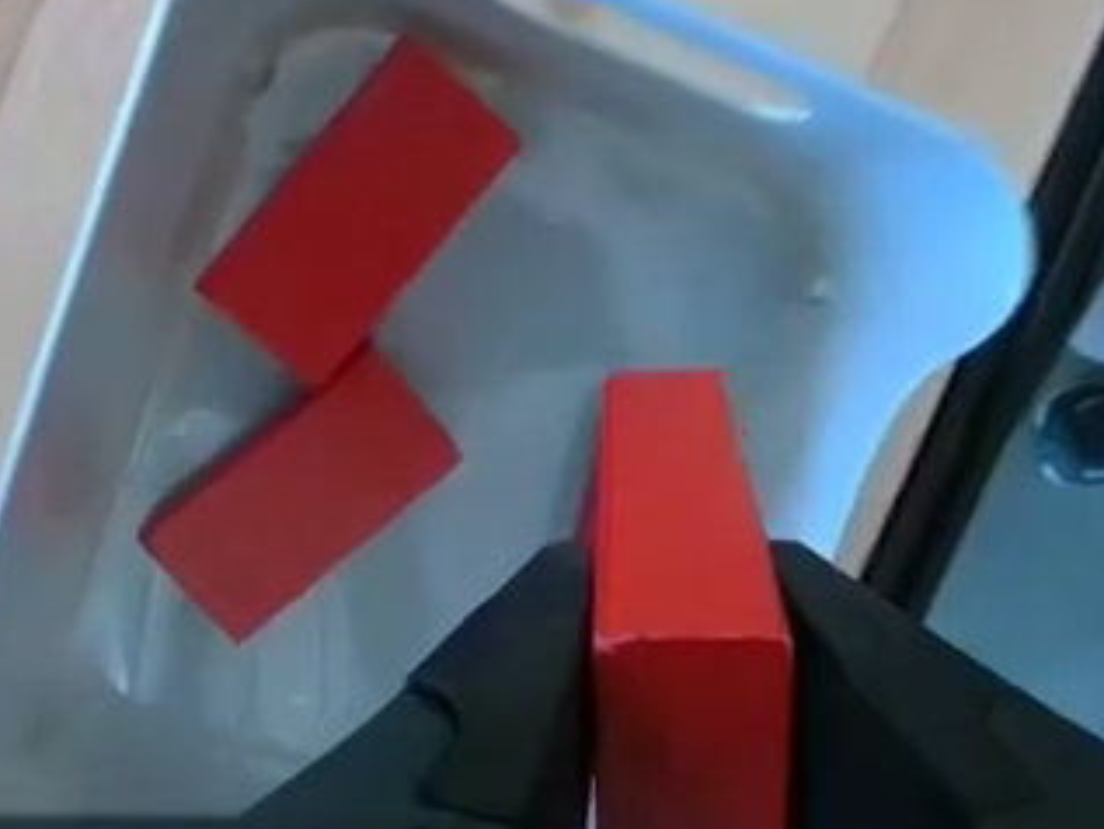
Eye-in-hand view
Operator: Can you estimate how wide the orange-red block at pixel (315, 482) actually is, in inches? Use a full sentence.
Robot: A gripper closing on the orange-red block at pixel (315, 482) needs an opening of about 1.2 inches.
Operator: how long is the thing, the orange-red block at pixel (315, 482)
Report lengths in inches. Use a full sentence.
Robot: In the real world, the longest dimension of the orange-red block at pixel (315, 482) is about 2.4 inches.
Operator: Can you estimate how far the red bar block at pixel (687, 607) is from the orange-red block at pixel (315, 482), in inches? Use a full sentence.
Robot: The straight-line distance between the orange-red block at pixel (315, 482) and the red bar block at pixel (687, 607) is 6.1 inches.
Operator: what depth is the red bar block at pixel (687, 607) at
Report lengths in inches. Use a full sentence.
Robot: From the viewpoint of this photo, the red bar block at pixel (687, 607) is 3.4 inches away.
